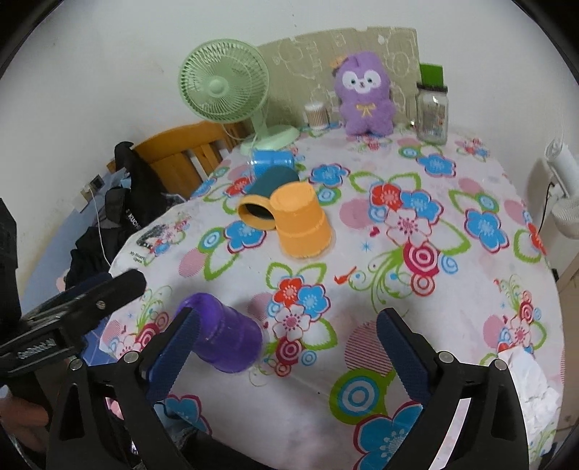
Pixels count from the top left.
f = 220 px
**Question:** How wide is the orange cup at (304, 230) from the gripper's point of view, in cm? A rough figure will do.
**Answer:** 6 centimeters

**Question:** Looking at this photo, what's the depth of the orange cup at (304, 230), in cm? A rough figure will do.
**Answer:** 25 centimeters

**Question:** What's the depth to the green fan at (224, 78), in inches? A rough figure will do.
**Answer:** 14 inches

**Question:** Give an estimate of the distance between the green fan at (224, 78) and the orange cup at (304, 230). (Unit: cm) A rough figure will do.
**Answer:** 38 centimeters

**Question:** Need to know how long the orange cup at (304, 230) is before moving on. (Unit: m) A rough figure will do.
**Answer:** 0.09 meters

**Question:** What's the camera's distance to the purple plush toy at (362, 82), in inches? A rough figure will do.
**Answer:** 15 inches

